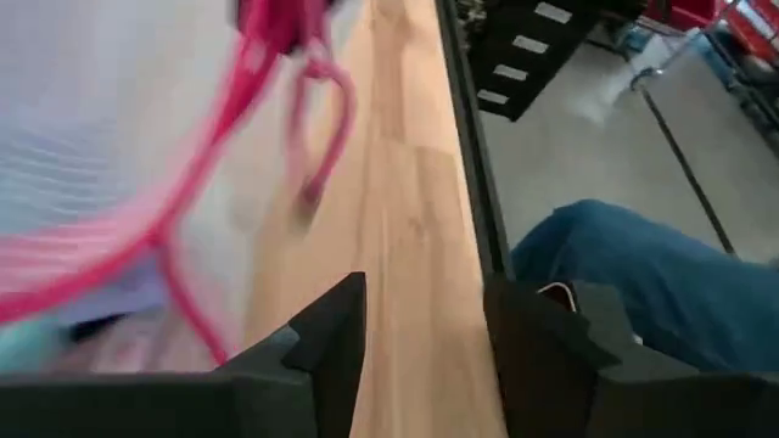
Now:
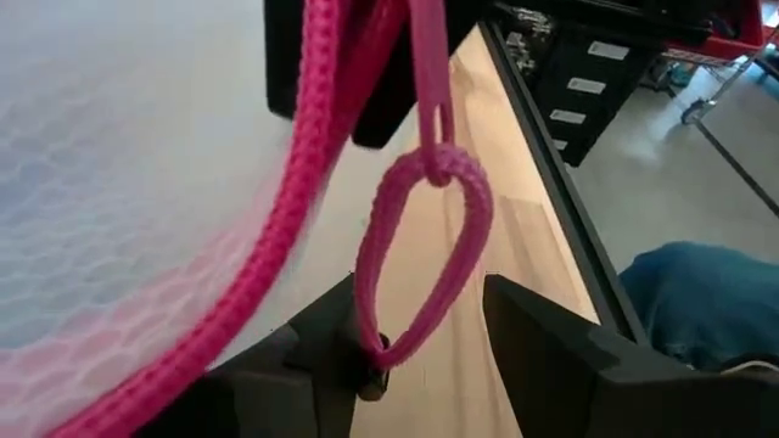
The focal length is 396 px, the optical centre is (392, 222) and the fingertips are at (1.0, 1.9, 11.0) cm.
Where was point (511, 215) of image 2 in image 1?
[424, 162]
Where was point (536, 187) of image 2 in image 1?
[450, 139]
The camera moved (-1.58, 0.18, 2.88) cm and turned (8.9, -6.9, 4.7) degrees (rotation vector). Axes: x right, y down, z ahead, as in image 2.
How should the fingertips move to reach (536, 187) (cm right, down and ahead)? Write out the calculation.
In image 1: (450, 139)
Lens distortion: small
With the camera's turn undone = (450, 139) rotated by (-8.9, 6.9, -4.7) degrees = (493, 194)
Shift in x = 493 - 536 = -43 px
Pixels from centre = 493 - 392 = 101 px
Depth = (focal length * move right - pixels from centre * move ahead) / shift = (396 * (-1.58) - 101 * 2.88) / (-43) = (-625.68 - 290.88) / (-43) = -916.56 / (-43) = 21.3 cm
Right of the camera = (x - centre x) * depth / focal length = (536 - 392) * 21.3 / 396 = 7.7 cm
Down from the camera = (y - centre y) * depth / focal length = (187 - 222) * 21.3 / 396 = -1.9 cm
Offset = (right, down, depth) - fingertips = (7.7, -1.9, 21.3) - (1.0, 1.9, 11.0) = (6.7, -3.8, 10.3) cm
Would the fingertips close on that exact spot? no
